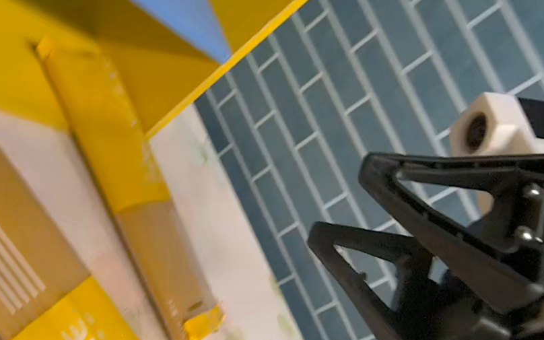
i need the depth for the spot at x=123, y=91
0.45 m.
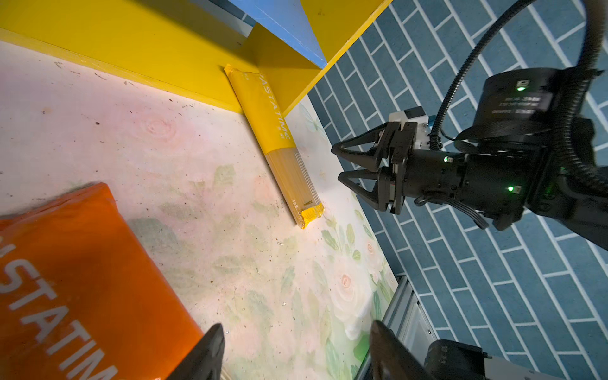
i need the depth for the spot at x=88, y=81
0.23 m.
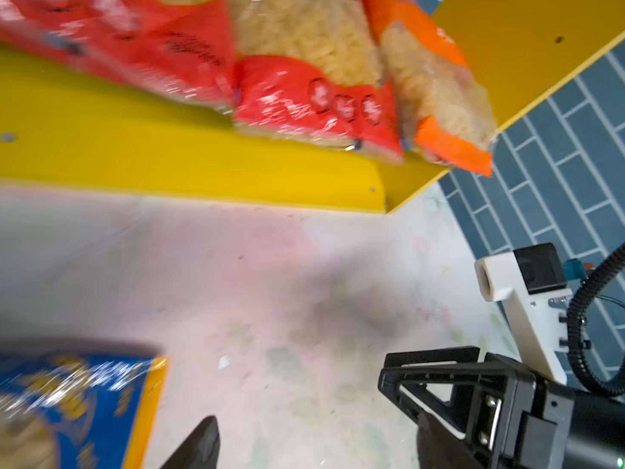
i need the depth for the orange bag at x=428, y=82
0.29 m.
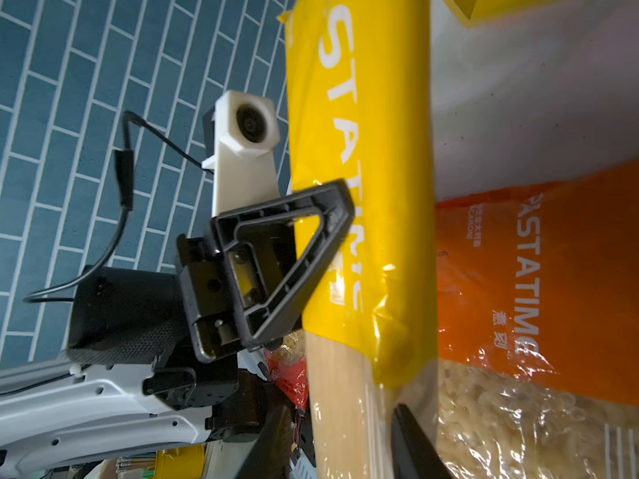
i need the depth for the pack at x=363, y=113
0.09 m.
